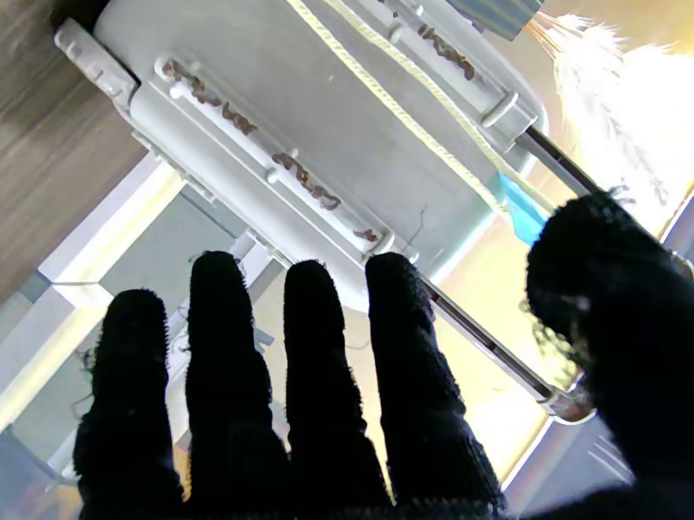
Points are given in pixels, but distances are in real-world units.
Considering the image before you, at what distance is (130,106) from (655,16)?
617 millimetres

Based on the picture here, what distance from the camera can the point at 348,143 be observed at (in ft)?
0.912

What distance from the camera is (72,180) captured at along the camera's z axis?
396mm

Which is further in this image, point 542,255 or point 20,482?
point 20,482

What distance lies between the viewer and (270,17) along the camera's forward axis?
10.43 inches

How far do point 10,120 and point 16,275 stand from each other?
9.16 inches

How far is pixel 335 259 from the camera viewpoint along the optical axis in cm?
28.5

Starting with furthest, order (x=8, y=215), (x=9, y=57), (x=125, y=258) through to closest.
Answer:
1. (x=125, y=258)
2. (x=8, y=215)
3. (x=9, y=57)

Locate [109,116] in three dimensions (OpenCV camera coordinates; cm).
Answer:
(-21.8, -13.2, 37.4)

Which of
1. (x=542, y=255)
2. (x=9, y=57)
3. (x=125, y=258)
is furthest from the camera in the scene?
(x=125, y=258)

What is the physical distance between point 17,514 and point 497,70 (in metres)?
0.577

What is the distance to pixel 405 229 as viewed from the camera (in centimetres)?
28.4

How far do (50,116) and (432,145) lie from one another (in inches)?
11.15

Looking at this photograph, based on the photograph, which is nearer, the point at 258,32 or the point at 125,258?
the point at 258,32

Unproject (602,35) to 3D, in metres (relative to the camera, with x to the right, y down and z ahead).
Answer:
(0.300, -0.267, 0.544)

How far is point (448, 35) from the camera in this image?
0.267 meters

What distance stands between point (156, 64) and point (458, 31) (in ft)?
0.610

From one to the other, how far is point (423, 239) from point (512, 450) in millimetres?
365

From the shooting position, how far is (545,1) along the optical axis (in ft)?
1.784

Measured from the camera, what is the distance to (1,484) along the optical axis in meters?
0.399

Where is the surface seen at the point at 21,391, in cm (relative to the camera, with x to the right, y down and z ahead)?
(-35.8, 14.5, 43.3)

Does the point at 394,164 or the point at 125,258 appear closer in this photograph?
the point at 394,164

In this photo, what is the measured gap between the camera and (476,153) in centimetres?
28.3
